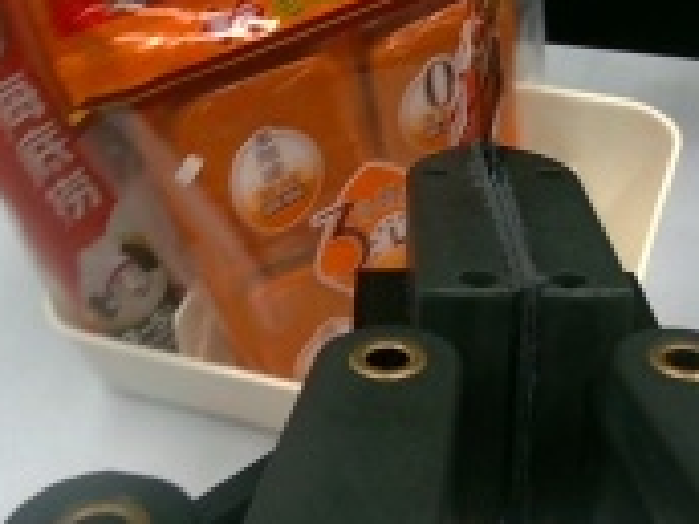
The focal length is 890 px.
the camera and the surface at (388, 428) less than 2 inches apart? Answer yes or no.
No
farther from camera: the surface at (566, 489) than the surface at (14, 168)? Answer yes or no.
No
Roughly how far is the surface at (566, 489) from the surface at (351, 404) in the actual scene?
Taking depth into account, the surface at (566, 489) and the surface at (351, 404) are 1.2 inches apart.
